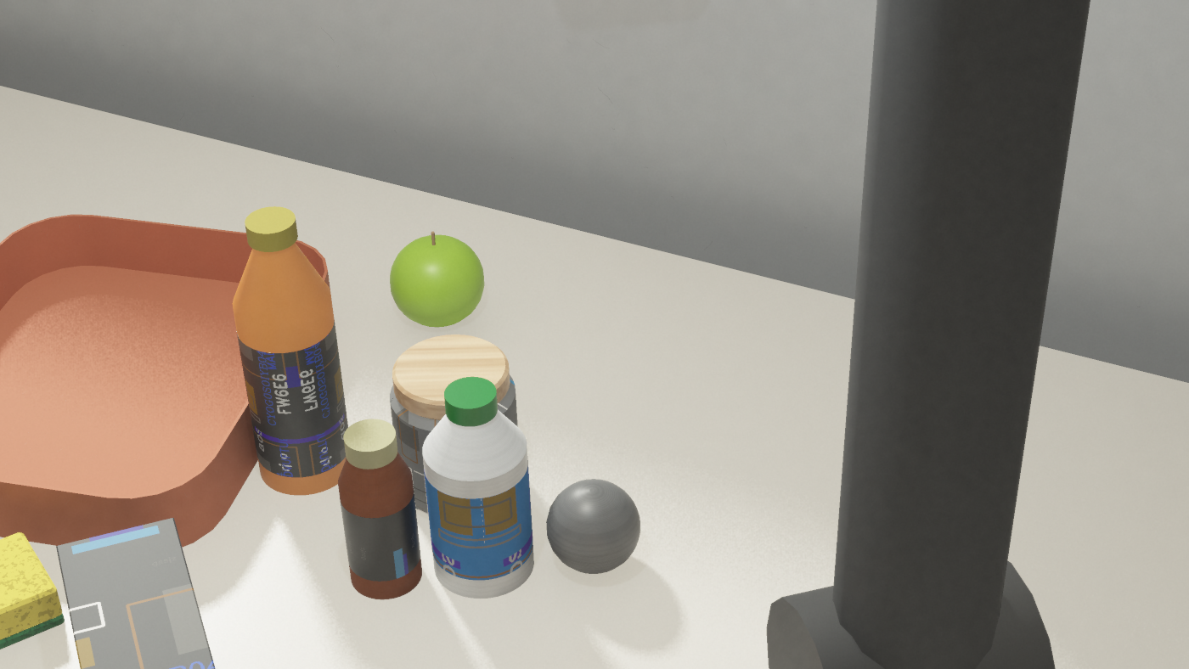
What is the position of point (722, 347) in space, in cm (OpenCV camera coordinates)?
(8.9, 0.9, 137.4)

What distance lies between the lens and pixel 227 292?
1440mm

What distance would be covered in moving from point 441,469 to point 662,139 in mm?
458

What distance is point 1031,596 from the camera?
953 millimetres

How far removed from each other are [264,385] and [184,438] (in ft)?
0.403

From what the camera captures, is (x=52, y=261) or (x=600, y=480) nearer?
(x=600, y=480)

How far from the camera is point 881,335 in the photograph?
0.822m

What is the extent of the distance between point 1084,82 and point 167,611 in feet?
2.257

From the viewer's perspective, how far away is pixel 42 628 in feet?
3.810

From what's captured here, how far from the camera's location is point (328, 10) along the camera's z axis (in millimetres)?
1583

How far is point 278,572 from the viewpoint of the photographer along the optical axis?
120.0 cm

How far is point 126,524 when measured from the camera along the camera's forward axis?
1.200m

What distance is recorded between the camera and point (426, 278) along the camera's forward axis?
1.362 metres

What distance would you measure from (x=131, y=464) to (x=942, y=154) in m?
0.703

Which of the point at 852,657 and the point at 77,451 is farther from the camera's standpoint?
the point at 77,451

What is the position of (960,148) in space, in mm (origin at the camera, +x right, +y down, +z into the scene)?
(139, -71, 749)

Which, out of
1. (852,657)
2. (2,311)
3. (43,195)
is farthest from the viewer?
(43,195)
